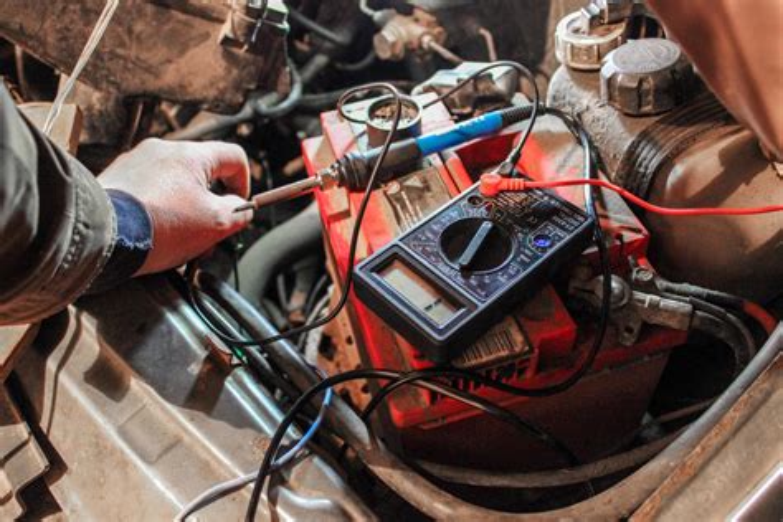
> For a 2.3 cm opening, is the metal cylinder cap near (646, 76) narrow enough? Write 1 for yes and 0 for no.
0
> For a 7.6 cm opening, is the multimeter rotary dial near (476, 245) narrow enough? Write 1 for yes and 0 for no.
1
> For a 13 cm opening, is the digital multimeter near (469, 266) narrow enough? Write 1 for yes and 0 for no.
1
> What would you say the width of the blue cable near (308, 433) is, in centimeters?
0.4 cm.
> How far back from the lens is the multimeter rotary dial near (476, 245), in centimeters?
54.0 cm.
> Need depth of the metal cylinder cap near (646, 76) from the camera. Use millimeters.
581 mm.
